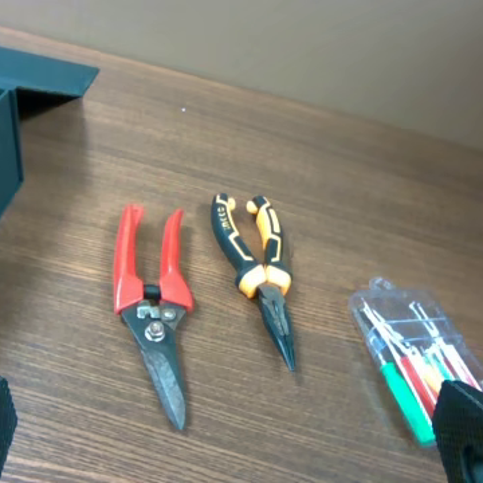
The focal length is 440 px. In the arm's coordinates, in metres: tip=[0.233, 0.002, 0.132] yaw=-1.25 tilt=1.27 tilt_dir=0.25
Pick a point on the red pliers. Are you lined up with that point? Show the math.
Red pliers: pixel (153, 306)
Where the gripper would land if it went straight down: below the picture
Offset right in the picture ≈ -0.017 m
Offset up in the picture ≈ 0.132 m
Picture right, in the arm's axes = (cos(yaw), sin(yaw)) = (cos(-1.25), sin(-1.25)) = (0.315, -0.949)
Picture up, in the arm's axes = (-sin(yaw), cos(yaw)) = (0.949, 0.315)
Move = offset right · picture right + offset up · picture up = -0.017 · (0.315, -0.949) + 0.132 · (0.949, 0.315) = (0.120, 0.058) m
New position = tip + move = (0.233, 0.002) + (0.120, 0.058) = (0.353, 0.060) m
Distance to move = √(0.120² + 0.058²) = 0.133 m
Lined up (within 0.02 m)? 0.133 ≥ 0.02, so no
